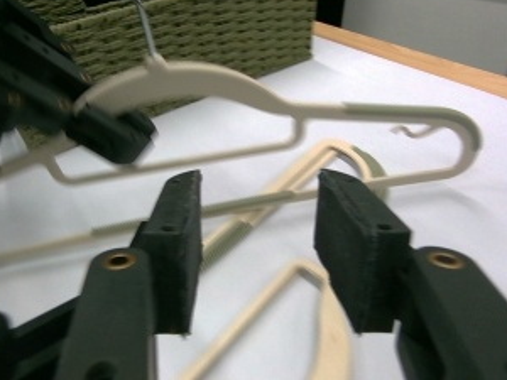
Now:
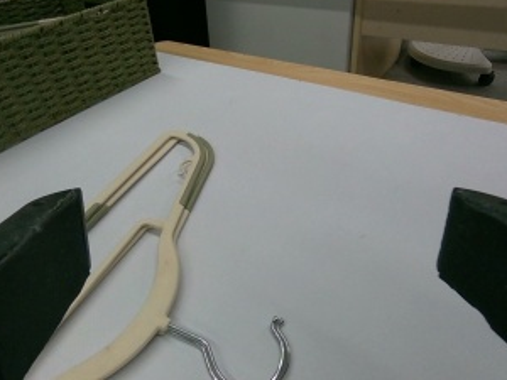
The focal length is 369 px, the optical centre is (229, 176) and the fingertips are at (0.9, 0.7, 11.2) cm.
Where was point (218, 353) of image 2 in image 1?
out of view
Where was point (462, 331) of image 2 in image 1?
out of view
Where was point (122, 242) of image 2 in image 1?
[270, 285]
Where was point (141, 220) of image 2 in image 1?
[295, 258]
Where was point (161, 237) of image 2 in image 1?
[323, 293]
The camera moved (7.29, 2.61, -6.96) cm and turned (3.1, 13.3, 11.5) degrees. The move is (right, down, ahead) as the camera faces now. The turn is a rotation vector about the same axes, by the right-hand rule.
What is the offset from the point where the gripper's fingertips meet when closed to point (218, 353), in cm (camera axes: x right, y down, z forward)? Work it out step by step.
Match in image 1: out of view, so can't triangulate
Depth ≈ 22.1 cm
Right of the camera = (x - centre x) · depth / focal length = (218 - 229) · 22.1 / 369 = -0.7 cm
Down from the camera = (y - centre y) · depth / focal length = (353 - 176) · 22.1 / 369 = 10.6 cm
Offset = (right, down, depth) - fingertips = (-0.7, 10.6, 22.1) - (0.9, 0.7, 11.2) = (-1.6, 9.9, 10.9) cm
Is that point where the fingertips would close? no
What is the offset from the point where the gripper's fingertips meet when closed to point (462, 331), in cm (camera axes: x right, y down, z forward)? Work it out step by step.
Match in image 1: out of view, so can't triangulate
Depth ≈ 21.4 cm
Right of the camera ≈ 13.7 cm
Down from the camera ≈ 9.1 cm
Offset = (right, down, depth) - fingertips = (13.7, 9.1, 21.4) - (0.9, 0.7, 11.2) = (12.8, 8.4, 10.2) cm
Is that point where the fingertips would close? no
